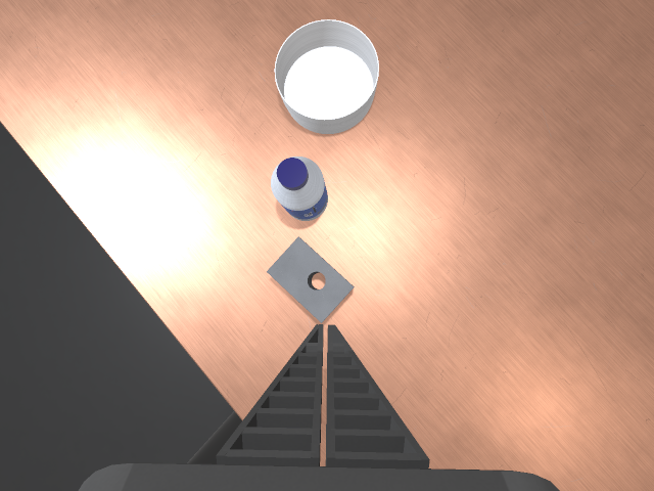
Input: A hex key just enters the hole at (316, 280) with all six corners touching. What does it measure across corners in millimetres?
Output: 21 millimeters
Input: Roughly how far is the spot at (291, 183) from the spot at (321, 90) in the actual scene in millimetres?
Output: 199 millimeters
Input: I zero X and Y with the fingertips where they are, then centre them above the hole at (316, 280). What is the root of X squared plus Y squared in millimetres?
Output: 37 millimeters
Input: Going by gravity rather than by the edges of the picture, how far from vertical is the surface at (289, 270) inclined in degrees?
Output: 90 deg
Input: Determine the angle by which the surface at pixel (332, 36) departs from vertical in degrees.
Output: 3 deg
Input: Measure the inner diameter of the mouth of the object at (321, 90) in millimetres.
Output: 122 millimeters
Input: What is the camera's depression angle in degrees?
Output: 84 deg
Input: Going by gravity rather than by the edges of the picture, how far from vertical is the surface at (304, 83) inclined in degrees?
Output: 90 deg
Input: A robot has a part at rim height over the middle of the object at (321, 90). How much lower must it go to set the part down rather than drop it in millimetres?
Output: 50 millimeters
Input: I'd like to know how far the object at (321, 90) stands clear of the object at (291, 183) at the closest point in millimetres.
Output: 57 millimeters
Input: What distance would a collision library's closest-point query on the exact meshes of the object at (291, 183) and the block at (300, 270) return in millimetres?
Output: 25 millimeters
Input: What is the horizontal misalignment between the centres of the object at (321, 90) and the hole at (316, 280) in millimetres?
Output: 250 millimeters
